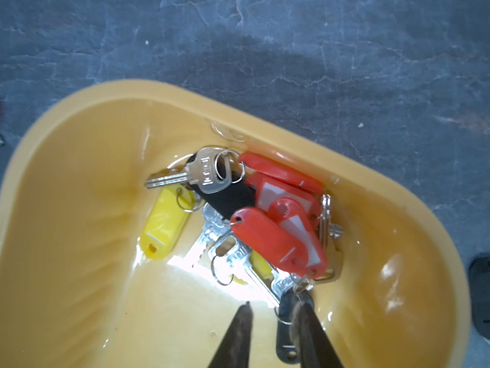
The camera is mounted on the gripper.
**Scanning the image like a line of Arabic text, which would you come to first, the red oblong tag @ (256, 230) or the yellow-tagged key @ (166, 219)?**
the red oblong tag

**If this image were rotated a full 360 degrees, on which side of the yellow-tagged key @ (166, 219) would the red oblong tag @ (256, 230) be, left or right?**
right

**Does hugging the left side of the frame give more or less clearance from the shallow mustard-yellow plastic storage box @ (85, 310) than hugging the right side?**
less

